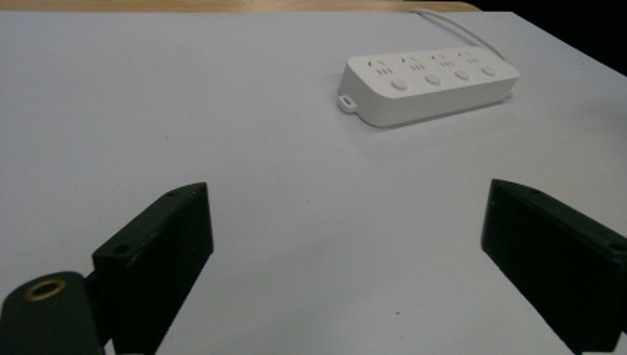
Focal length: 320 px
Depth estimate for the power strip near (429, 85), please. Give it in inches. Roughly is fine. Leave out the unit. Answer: 11
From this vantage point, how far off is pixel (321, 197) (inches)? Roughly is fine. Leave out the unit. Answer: 9
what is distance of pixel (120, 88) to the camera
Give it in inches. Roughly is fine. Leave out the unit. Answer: 10
